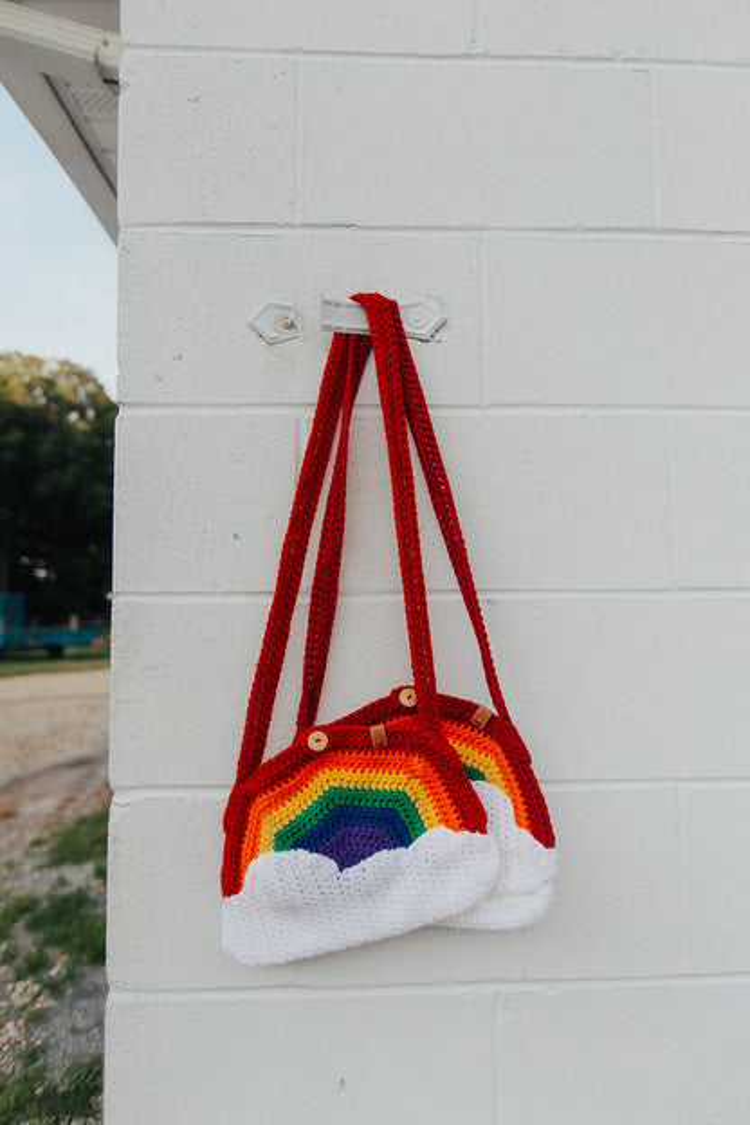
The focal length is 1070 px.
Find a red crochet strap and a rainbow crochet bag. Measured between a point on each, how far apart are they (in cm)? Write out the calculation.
Red crochet strap: at (298, 545), depth ≈ 116.4 cm
Rainbow crochet bag: at (347, 774), depth ≈ 109.4 cm
Difference in the image plane ≈ 24.2 cm
Depth difference = 116.4 - 109.4 = 7.0 cm
Straight-line distance = √(difference in the image plane² + depth difference²) = √(24.2² + 7.0²) = 25.2 cm
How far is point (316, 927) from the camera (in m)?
1.094
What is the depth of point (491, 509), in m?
1.222
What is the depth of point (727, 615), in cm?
123.5
